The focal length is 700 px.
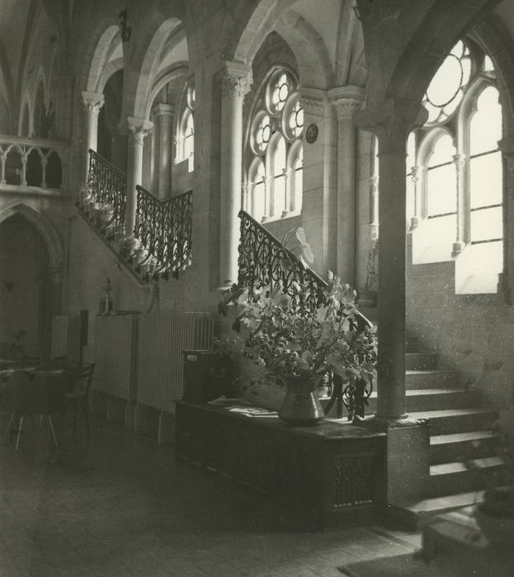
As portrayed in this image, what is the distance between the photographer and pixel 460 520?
2.87 m

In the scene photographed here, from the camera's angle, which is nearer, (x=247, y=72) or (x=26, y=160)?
(x=247, y=72)

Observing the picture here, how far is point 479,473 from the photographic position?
5355mm

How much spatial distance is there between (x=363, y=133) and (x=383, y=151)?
4077mm

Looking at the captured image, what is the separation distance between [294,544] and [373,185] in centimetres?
573

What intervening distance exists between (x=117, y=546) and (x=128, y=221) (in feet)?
21.2

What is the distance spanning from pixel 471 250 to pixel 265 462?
3.65 metres

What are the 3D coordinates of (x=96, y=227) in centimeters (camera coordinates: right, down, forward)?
(-257, -98, 1115)

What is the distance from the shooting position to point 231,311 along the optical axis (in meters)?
7.25

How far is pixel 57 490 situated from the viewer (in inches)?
225

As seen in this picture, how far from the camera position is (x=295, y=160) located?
37.3 ft

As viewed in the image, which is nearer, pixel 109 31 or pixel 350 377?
pixel 350 377

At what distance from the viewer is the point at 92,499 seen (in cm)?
544

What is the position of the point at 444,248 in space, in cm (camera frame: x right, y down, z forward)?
(214, -46, 797)

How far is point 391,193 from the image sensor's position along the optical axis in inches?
210

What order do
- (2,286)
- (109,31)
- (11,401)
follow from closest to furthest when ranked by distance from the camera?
(11,401), (109,31), (2,286)

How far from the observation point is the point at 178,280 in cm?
849

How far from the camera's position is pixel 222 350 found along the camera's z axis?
5957 millimetres

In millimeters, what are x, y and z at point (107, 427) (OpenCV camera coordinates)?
(-1937, 1803, 9039)

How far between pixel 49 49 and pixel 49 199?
12.4ft

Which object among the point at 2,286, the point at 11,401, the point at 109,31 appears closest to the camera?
the point at 11,401

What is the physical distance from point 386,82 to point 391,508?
123 inches

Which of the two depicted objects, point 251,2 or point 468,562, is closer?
point 468,562
